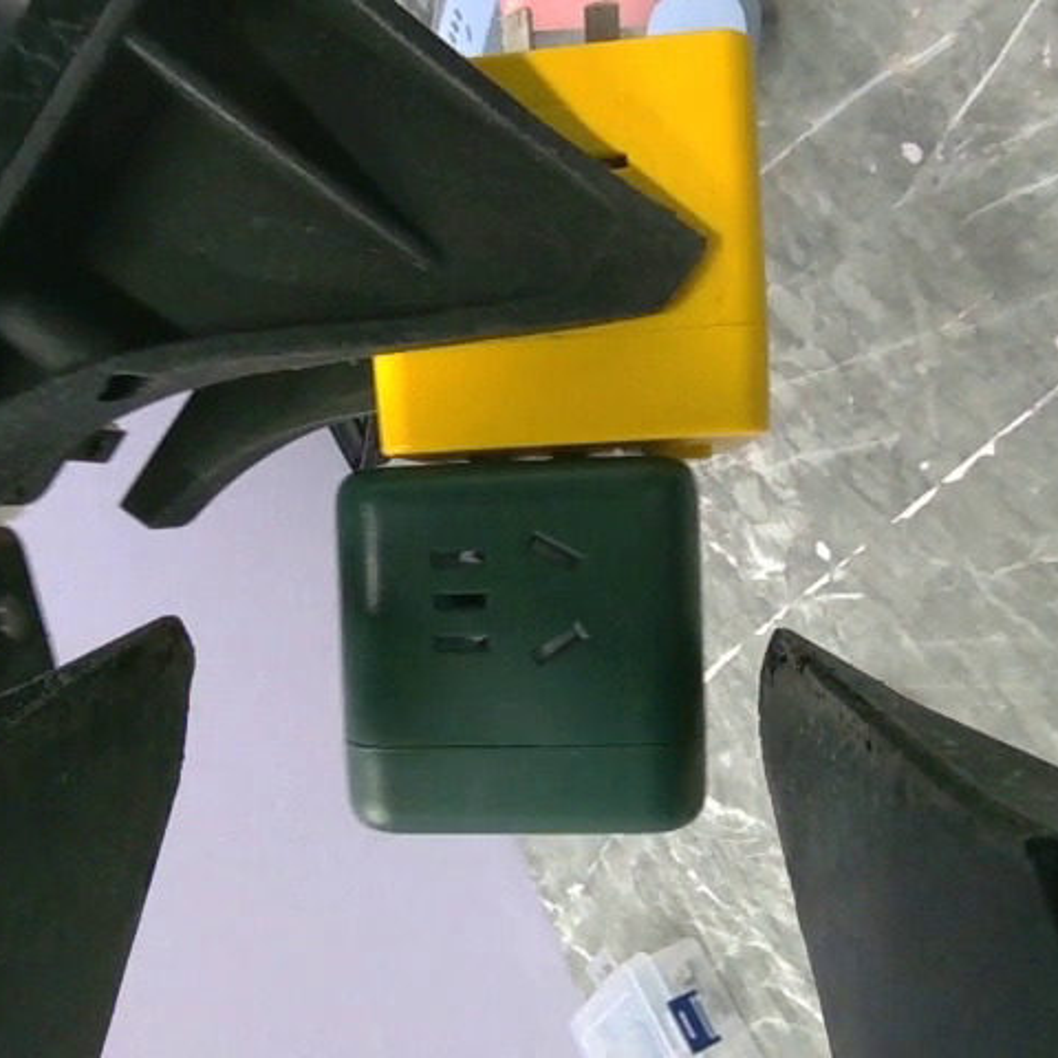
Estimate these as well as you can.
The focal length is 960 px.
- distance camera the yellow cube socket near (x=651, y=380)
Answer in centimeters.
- 13.8 cm
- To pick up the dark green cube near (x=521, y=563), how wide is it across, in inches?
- 2.1 in
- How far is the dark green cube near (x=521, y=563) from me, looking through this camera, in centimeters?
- 14.1 cm
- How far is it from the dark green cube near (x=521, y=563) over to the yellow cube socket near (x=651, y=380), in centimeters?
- 3.3 cm
